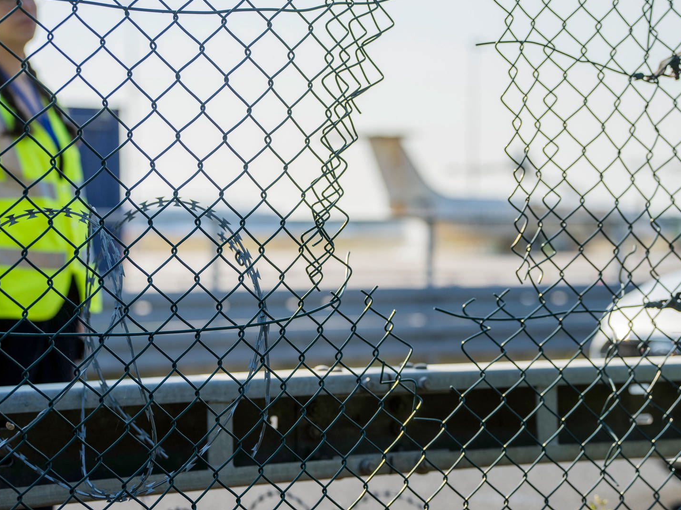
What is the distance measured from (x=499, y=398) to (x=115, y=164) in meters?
3.47

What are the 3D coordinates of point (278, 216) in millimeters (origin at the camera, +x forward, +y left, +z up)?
(2108, 165, 104)

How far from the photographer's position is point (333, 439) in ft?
7.58

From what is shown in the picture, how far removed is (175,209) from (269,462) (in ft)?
3.56

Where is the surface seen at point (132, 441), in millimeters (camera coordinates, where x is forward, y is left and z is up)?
(2121, 557, -501)

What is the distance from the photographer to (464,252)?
41248mm

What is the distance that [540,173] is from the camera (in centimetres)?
234

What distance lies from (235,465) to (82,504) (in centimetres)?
45

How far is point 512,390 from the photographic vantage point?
238cm

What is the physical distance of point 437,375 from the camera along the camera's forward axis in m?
2.30

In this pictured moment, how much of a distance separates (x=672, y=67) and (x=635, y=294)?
2.51 m

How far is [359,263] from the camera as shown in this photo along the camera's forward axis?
32.6 metres

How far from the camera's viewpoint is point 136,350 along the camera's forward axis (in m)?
7.01

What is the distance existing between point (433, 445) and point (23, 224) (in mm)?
1582

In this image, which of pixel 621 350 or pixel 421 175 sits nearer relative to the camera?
pixel 621 350

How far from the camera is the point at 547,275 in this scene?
491 inches

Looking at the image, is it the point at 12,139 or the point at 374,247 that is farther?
the point at 374,247

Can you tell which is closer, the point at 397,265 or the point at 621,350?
the point at 621,350

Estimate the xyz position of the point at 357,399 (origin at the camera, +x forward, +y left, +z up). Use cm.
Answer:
(231, -5, -43)

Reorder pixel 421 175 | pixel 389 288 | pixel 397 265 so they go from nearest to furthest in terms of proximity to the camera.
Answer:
pixel 389 288 → pixel 397 265 → pixel 421 175

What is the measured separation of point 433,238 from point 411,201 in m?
26.8

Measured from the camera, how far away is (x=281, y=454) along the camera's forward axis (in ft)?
7.40

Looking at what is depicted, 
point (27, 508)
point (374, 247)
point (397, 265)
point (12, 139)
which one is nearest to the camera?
point (27, 508)
